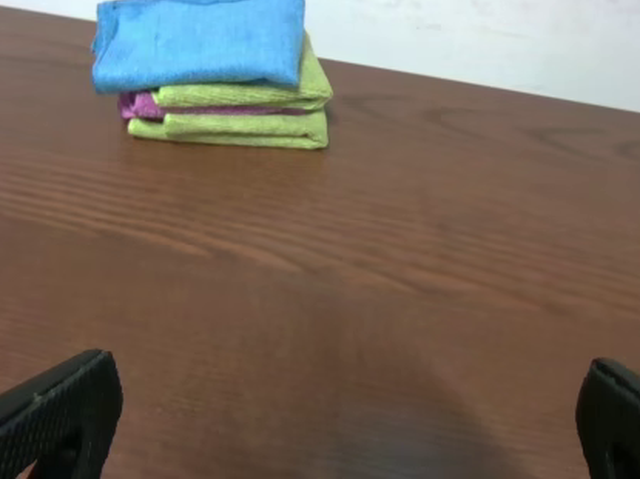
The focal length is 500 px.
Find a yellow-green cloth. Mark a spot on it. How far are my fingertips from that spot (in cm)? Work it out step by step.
Where the fingertips would meet: at (340, 379), depth ≈ 9.5 cm
Yellow-green cloth: at (275, 131), depth ≈ 43.0 cm
Forward = object depth − fingertip depth = 43.0 − 9.5 = 33.5 cm
Right of the fingertips ≈ -6.0 cm
Down from the fingertips ≈ -9.5 cm
Distance = √(forward² + right² + down²) = √(33.5² + (-6.0)² + (-9.5)²) = 35.3 cm
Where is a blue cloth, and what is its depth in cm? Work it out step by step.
Pixel: (224, 34)
Edges: (94, 41), (303, 33)
Apparent span = √((303 − 94)² + (41 − 33)²) = 209 px
Real span ≈ 17.1 cm
Distance from the camera = focal length × real span / apparent span = 500 × 17.1 / 209 = 40.9 cm
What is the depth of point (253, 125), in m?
0.423
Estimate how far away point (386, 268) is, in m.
0.342
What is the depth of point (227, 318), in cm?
29.3
